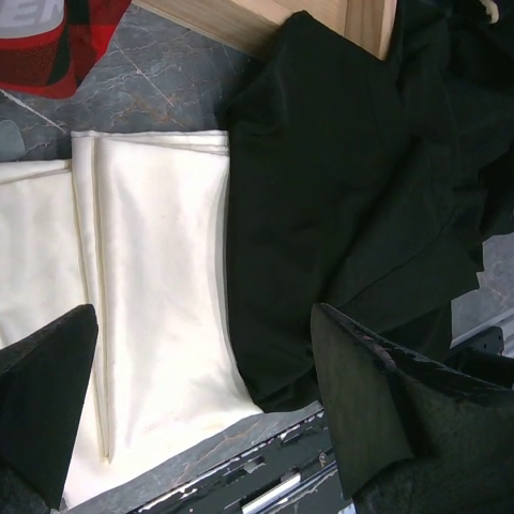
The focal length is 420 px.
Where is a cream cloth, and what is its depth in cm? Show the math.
Pixel: (114, 229)
Endpoints: (86, 133), (138, 474)
Size in the image = √((138 - 86)² + (474 - 133)²) = 345 px
Physical size ≈ 24.8 cm
Distance from the camera = focal length · physical size / size in the image = 420 · 24.8 / 345 = 30.2 cm
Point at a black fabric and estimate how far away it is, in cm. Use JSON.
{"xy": [376, 170], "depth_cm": 37.7}
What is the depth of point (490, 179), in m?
0.465
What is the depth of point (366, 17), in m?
0.397
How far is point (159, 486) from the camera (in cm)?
33.3
